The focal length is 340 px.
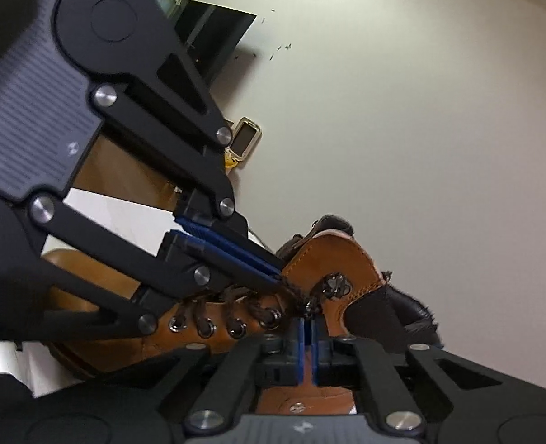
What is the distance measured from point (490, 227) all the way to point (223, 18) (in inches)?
114.99

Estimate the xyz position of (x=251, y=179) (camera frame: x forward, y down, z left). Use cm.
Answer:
(254.5, -31.9, 16.5)

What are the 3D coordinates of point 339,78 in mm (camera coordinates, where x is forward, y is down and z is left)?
(2140, -999, -434)

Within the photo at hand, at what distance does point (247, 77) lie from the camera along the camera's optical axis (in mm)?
2699

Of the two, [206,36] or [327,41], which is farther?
[206,36]

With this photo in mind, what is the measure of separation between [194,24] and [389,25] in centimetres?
221.2

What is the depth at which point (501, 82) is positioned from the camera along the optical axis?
1468 millimetres

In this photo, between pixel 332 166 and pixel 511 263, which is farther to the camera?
pixel 332 166

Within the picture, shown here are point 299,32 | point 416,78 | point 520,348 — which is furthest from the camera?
point 299,32

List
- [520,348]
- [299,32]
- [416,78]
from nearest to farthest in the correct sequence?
[520,348] < [416,78] < [299,32]

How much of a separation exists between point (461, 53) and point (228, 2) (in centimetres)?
256.6

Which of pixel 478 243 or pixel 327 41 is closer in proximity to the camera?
pixel 478 243

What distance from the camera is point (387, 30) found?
1.94m

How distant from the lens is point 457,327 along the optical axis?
1546mm

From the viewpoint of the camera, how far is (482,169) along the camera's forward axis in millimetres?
1535

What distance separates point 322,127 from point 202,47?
5.586 ft

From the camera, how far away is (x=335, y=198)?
208.6cm

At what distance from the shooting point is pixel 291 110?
2.36 m

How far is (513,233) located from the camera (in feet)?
4.61

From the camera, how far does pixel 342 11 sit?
85.65 inches

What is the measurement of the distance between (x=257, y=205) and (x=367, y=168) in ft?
2.89

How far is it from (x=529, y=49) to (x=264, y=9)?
7.450ft

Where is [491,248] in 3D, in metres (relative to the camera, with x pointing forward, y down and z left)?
(1.475, 0.121, -1.130)
